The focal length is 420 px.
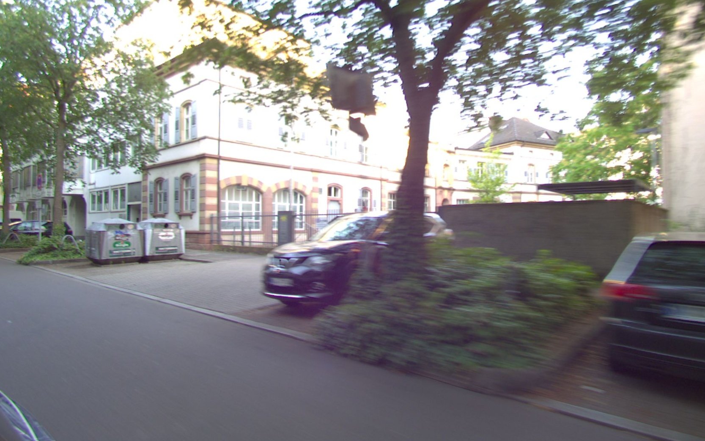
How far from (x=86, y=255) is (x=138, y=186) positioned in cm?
1133

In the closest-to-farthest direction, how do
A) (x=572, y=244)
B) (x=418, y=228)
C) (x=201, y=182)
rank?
(x=418, y=228) < (x=572, y=244) < (x=201, y=182)

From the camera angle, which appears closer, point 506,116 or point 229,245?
point 506,116

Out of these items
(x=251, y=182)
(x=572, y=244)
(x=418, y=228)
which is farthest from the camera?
(x=251, y=182)

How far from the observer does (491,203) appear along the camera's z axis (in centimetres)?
1092

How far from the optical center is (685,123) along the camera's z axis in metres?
14.7

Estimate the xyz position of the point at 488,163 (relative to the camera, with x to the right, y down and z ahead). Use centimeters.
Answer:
(1338, -544, 4122)

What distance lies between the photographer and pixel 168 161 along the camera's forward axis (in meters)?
22.7

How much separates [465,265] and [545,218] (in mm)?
5489

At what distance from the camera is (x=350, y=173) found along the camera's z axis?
91.7 ft

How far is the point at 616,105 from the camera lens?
339 inches

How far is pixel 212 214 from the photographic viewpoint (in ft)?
66.8

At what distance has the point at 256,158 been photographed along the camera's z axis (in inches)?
882

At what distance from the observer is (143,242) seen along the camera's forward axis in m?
15.8

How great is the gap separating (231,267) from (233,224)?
8725 mm

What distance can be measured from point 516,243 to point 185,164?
17.1 metres

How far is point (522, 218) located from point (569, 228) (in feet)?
3.68

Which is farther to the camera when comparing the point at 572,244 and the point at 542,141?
the point at 542,141

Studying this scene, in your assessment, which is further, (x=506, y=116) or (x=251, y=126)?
(x=251, y=126)

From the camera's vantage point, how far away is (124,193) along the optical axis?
2923cm

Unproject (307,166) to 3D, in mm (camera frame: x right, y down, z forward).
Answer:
(-2646, -3125, 25101)

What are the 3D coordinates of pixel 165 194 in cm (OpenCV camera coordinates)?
(-1001, -138, 2283)

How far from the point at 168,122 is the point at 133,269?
11.2 metres
